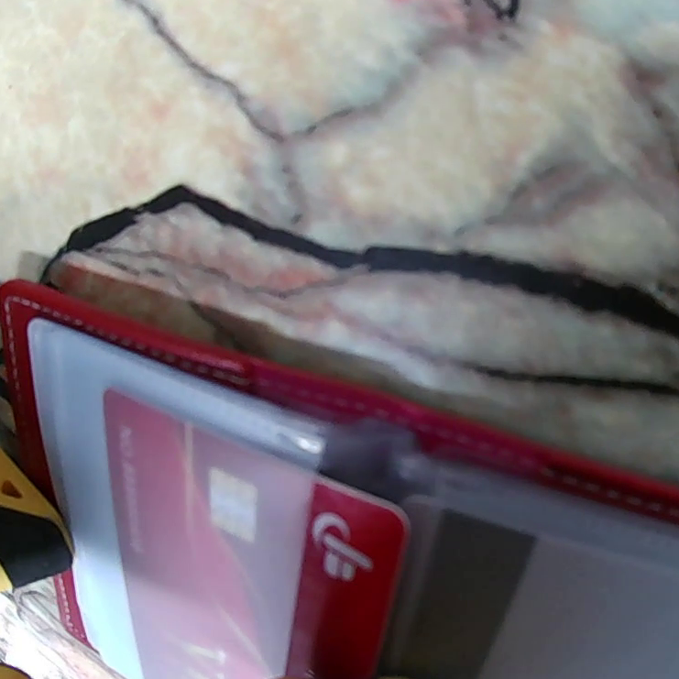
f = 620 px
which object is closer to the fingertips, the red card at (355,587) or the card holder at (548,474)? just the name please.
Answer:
the red card
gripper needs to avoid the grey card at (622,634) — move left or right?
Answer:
left
